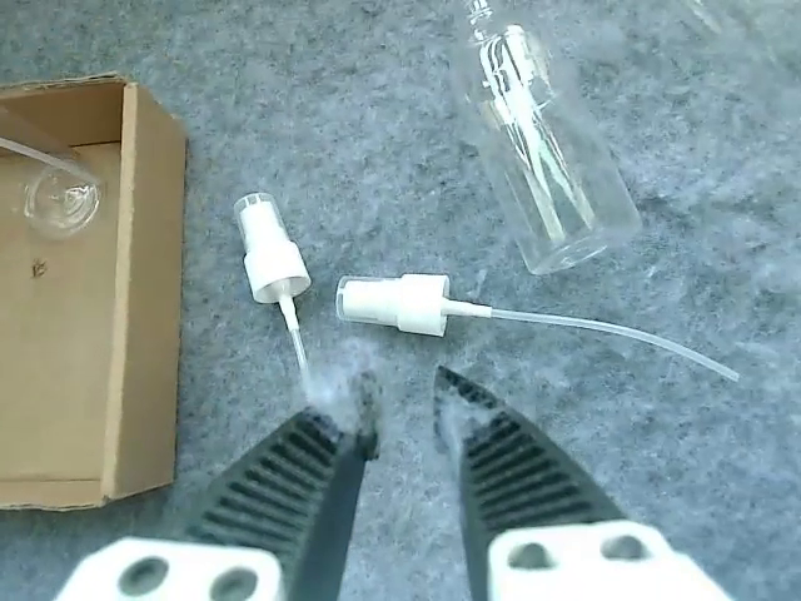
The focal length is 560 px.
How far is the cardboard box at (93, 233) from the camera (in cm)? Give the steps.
Physical span ≈ 15.5 cm
Endpoints: (93, 78), (93, 506)
Span in the image = 506 - 78 = 428 px
Distance = focal length * physical span / span in the image = 560 * 15.5 / 428 = 20.3 cm
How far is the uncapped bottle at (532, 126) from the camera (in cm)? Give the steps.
Physical span ≈ 4.5 cm
Endpoints: (478, 152), (581, 103)
Span in the image = sqrt((581 - 478)^2 + (152 - 103)^2) = 114 px
Distance = focal length * physical span / span in the image = 560 * 4.5 / 114 = 22.1 cm
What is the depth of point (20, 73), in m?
0.271
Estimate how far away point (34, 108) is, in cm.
22.4
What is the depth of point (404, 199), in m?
0.232
